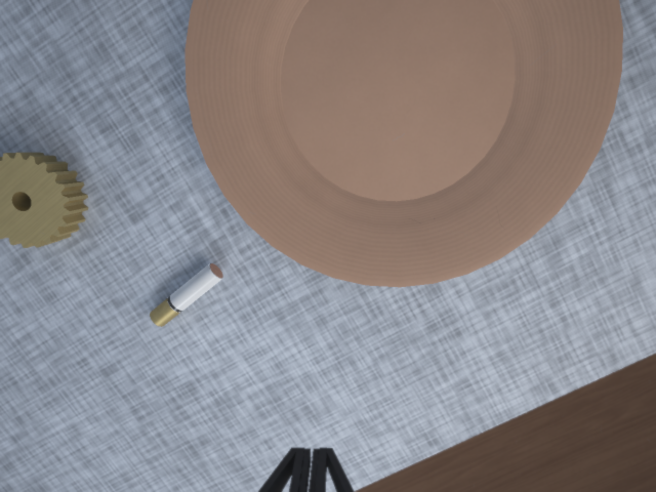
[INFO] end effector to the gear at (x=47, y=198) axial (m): 0.09
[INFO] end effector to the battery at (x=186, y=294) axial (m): 0.10
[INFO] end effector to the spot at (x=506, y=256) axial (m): 0.11
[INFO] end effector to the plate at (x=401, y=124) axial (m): 0.10
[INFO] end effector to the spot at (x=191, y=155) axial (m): 0.10
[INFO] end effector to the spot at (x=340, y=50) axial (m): 0.10
